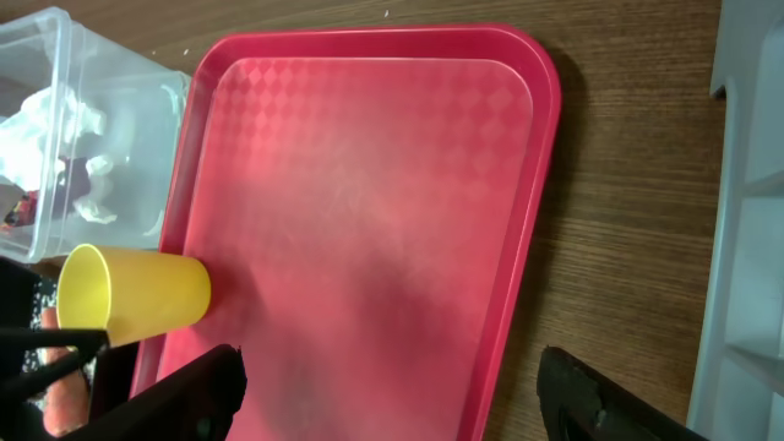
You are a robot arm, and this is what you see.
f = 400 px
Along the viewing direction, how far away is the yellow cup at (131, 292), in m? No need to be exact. 0.26 m
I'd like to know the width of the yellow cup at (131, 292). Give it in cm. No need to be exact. 6 cm
